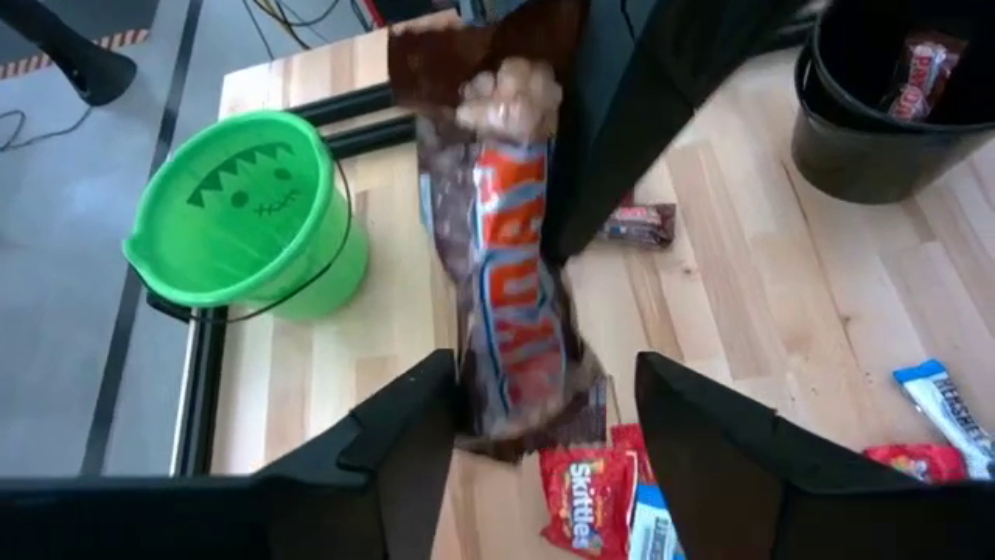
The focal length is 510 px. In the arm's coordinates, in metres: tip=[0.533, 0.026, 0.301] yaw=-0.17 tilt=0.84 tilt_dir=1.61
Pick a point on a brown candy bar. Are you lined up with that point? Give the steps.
Brown candy bar: pixel (513, 280)
Spot straight below the gripper: (548, 373)
Error right in the image ≈ 0.000 m
Error up in the image ≈ 0.007 m
Image right, in the arm's axes = (cos(yaw), sin(yaw)) = (cos(-0.17), sin(-0.17)) = (0.986, -0.169)
Image up, in the arm's axes = (-sin(yaw), cos(yaw)) = (0.169, 0.986)
Move = error right × image right + error up × image up = 0.000 × (0.986, -0.169) + 0.007 × (0.169, 0.986) = (0.001, 0.007) m
Target = tip + move = (0.533, 0.026) + (0.001, 0.007) = (0.534, 0.033) m
Length of the move = √(0.001² + 0.007²) = 0.007 m
Lined up (within 0.02 m)? 0.007 < 0.02, so yes
